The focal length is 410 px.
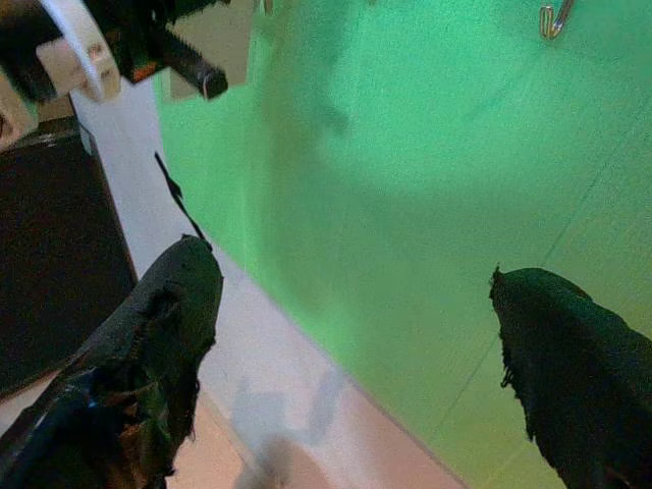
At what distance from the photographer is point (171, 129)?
0.41 meters

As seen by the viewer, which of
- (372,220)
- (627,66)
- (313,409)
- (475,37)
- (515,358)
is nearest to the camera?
(515,358)

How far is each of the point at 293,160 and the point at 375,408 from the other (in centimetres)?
21.1

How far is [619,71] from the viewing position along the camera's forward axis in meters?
0.14

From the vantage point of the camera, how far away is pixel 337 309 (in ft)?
1.07

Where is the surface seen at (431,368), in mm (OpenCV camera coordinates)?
(70, 84, 270)

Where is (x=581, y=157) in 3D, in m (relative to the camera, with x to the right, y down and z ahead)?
(0.101, -0.033, 0.161)

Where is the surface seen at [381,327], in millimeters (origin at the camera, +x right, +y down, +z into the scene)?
(41, 62, 295)

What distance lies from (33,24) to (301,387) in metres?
0.39

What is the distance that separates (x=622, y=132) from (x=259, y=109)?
0.22 metres

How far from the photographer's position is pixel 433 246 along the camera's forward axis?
23.1 centimetres

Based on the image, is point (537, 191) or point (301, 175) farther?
point (301, 175)

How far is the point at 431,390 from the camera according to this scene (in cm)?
27.8

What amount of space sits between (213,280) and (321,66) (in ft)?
0.59

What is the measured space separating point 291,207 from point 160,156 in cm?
23.5

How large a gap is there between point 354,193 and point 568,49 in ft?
0.45

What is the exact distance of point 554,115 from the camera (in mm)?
162

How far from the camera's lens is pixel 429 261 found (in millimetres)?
237

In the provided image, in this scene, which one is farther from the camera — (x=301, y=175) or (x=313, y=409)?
(x=313, y=409)

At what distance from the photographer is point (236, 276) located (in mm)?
447

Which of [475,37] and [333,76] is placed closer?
[475,37]

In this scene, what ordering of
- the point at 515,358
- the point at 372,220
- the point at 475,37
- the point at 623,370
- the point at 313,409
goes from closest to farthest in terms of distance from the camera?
the point at 623,370 < the point at 515,358 < the point at 475,37 < the point at 372,220 < the point at 313,409

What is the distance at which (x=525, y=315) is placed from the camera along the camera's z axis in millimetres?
85
